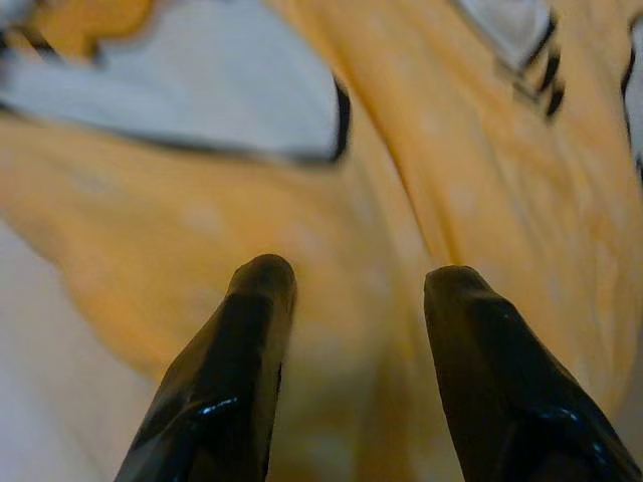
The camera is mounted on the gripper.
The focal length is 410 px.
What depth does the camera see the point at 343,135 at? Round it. approximately 15 centimetres
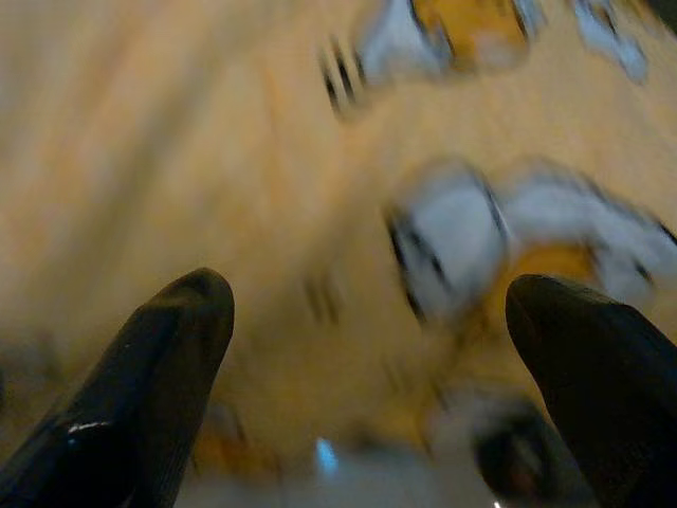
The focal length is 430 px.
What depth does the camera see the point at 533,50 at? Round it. approximately 32 centimetres
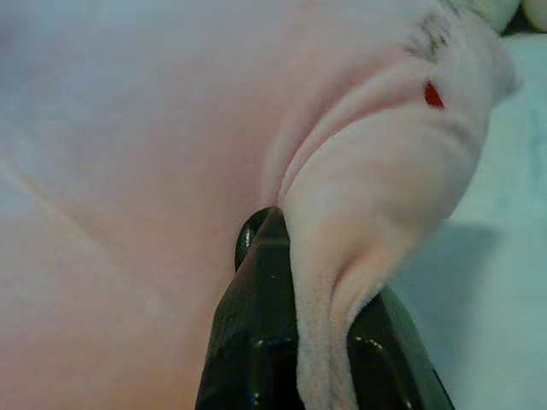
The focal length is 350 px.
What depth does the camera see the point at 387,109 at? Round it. approximately 10 centimetres
